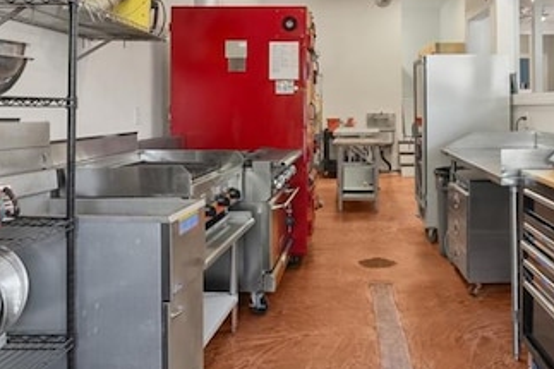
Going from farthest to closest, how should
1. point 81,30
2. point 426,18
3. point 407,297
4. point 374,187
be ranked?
1. point 426,18
2. point 374,187
3. point 407,297
4. point 81,30

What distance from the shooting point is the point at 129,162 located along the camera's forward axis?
3.55 metres

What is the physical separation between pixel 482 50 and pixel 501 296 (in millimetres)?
5006

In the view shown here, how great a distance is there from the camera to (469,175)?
385cm

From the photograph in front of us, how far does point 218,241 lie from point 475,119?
3.14m

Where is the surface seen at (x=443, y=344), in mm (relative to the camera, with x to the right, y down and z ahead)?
(917, 867, 2976)

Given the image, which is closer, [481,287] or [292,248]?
[481,287]

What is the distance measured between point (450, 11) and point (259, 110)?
6.86 metres

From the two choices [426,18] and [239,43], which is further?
[426,18]

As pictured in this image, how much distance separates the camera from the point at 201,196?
2.58m

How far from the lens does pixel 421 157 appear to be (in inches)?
210

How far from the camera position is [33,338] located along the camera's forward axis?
2087 millimetres

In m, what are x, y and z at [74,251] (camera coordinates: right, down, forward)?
(-0.66, 0.21, 2.00)

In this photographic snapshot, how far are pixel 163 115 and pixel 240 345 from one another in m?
2.42

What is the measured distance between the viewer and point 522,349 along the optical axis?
2819 mm

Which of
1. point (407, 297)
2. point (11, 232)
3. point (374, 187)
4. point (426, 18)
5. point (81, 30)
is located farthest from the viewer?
point (426, 18)

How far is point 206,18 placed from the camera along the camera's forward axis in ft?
14.1

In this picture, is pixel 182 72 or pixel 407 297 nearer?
pixel 407 297

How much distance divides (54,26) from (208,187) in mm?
1187

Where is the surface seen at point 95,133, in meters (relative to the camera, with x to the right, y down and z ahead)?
(-1.10, -0.34, 3.62)

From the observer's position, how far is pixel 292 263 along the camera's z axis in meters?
4.64

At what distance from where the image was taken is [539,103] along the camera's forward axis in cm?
434

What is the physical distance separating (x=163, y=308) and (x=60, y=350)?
1.19ft
